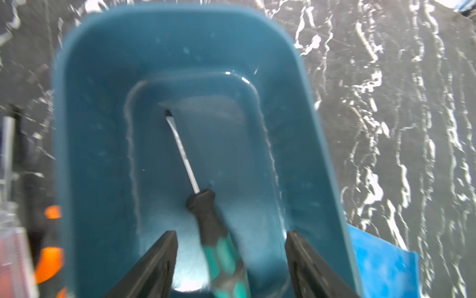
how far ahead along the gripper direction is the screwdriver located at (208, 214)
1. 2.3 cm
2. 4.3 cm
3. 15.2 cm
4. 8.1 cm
2
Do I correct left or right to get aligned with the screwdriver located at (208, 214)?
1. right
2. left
2
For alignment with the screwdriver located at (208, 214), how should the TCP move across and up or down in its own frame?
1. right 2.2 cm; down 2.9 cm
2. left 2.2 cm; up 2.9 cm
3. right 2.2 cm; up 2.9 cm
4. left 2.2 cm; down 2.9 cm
4
